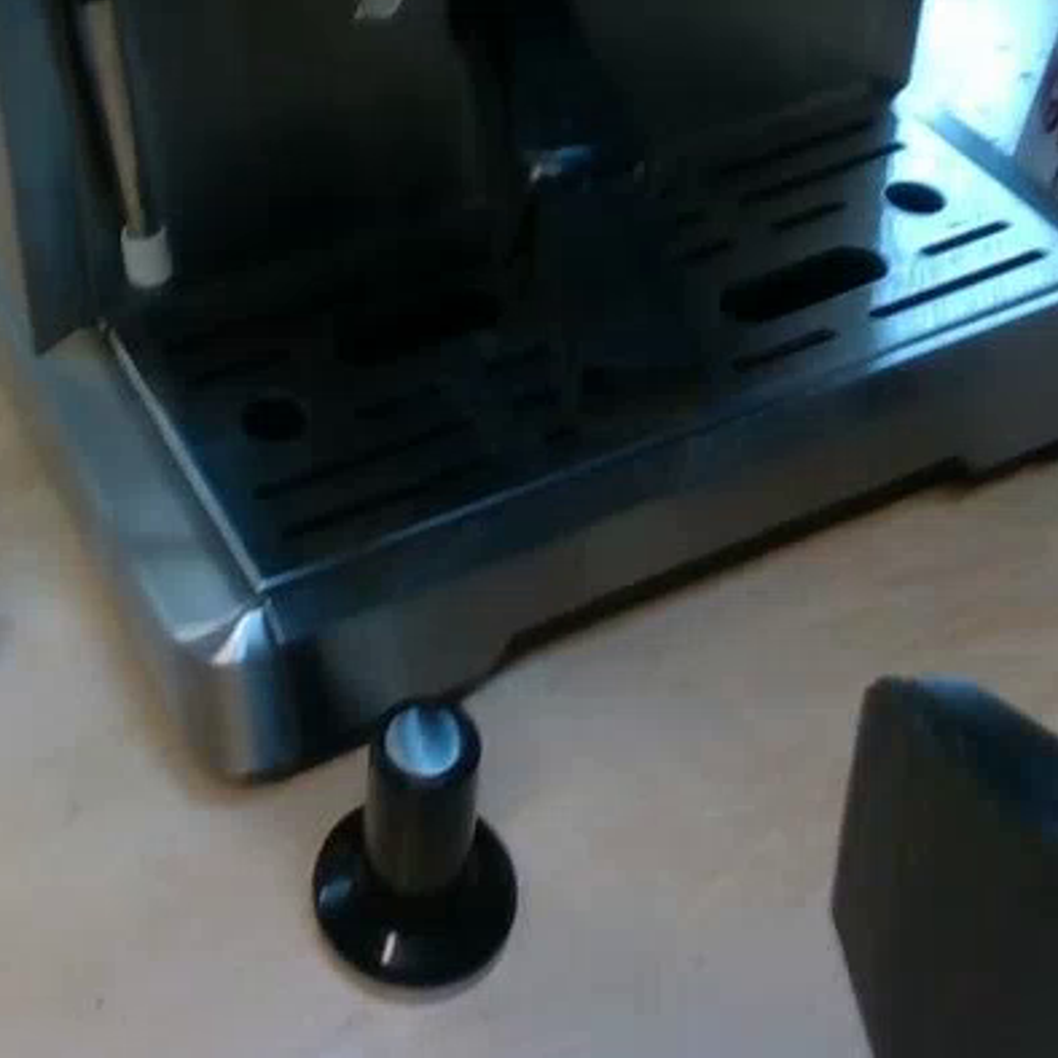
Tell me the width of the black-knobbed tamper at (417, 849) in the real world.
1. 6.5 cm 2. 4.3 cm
2.
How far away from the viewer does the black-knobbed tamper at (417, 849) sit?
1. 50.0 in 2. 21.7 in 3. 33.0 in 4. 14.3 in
4.
